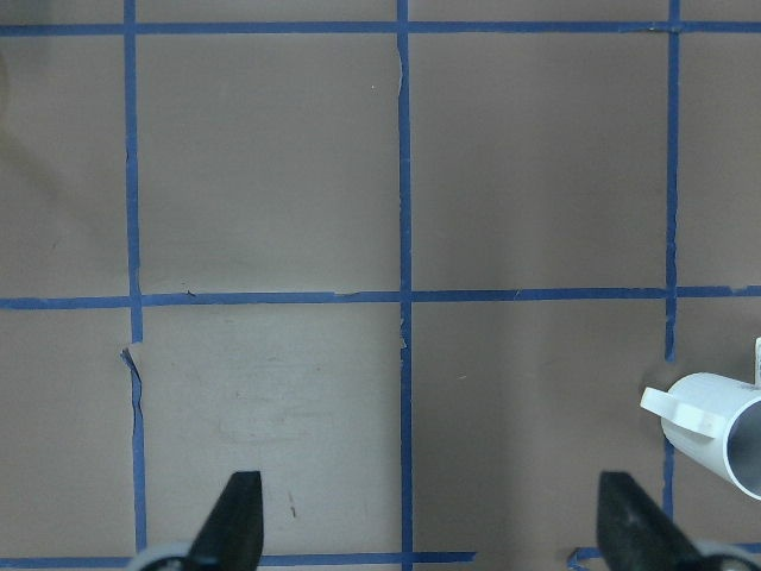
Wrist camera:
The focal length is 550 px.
Compared with the jaws, is the cup @ <709, 413> on the left or the right? right
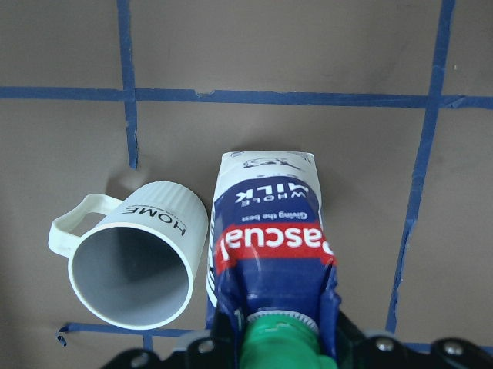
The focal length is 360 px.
Compared with the jaws, is the cup @ <134, 264> on the left or the right? left
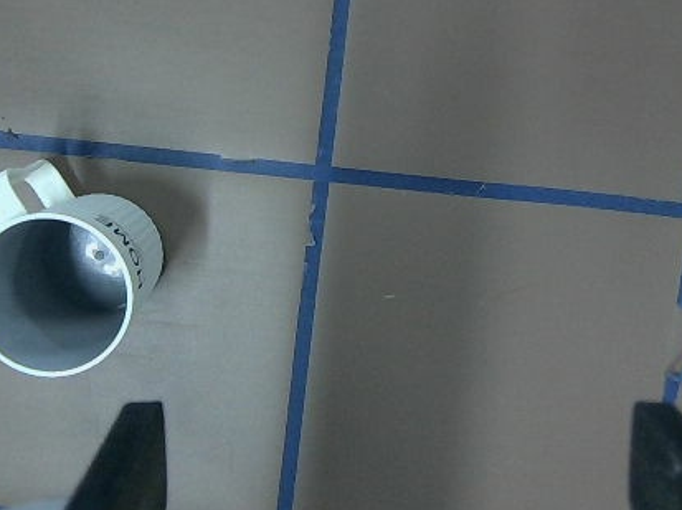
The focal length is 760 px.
Compared with the jaws, is the cup @ <61, 271> on the left or the right? left
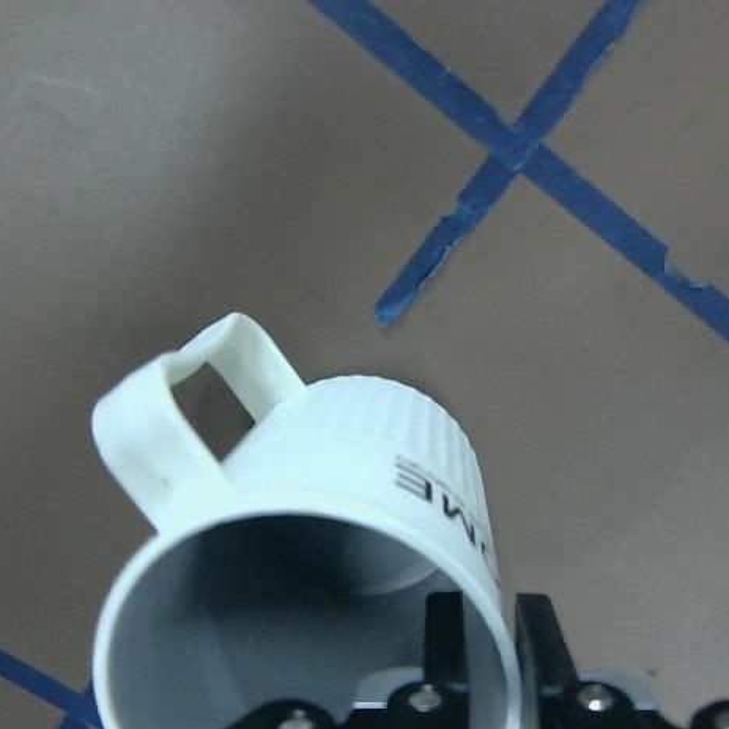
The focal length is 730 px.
Compared with the jaws, is the cup @ <290, 566> on the left or the right? left
